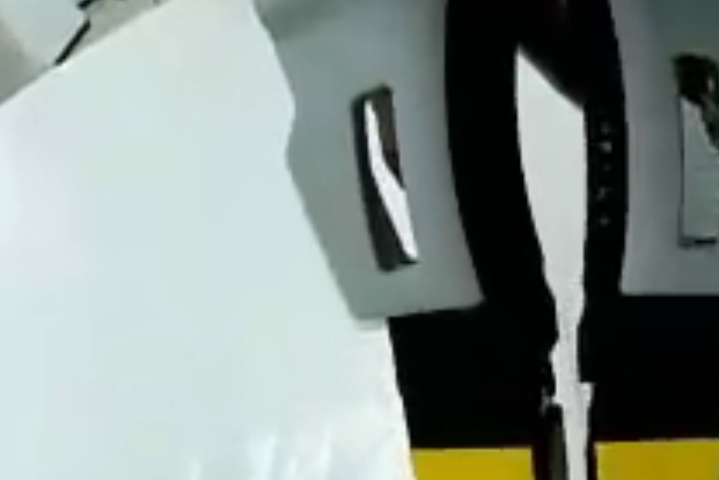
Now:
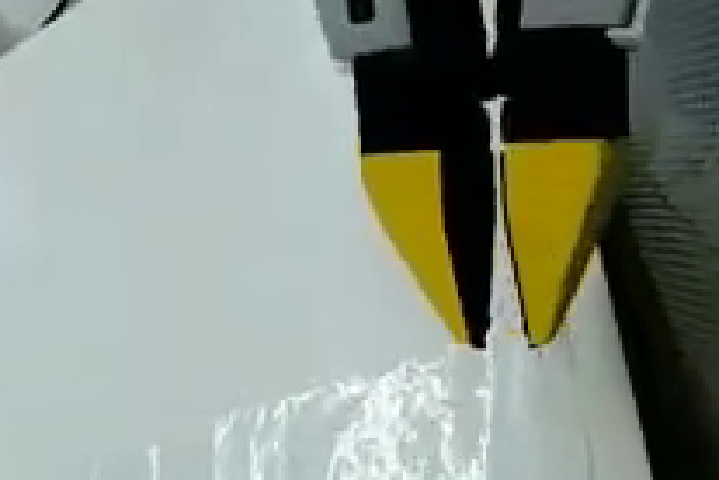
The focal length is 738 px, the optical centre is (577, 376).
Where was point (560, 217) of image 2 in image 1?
moved
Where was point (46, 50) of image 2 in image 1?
[65, 87]
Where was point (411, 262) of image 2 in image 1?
moved
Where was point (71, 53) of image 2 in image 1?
[90, 93]
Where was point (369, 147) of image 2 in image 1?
moved
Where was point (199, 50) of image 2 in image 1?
[224, 100]
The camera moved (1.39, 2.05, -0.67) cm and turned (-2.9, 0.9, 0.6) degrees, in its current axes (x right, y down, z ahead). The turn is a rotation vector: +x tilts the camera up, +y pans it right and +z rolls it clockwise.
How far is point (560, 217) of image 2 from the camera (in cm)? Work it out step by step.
Same point in image 1: it moved, so can't triangulate
Depth: about 14.5 cm
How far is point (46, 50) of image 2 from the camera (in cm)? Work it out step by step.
Same point in image 1: (65, 87)
Lens distortion: too large to triangulate
Depth: about 59.6 cm
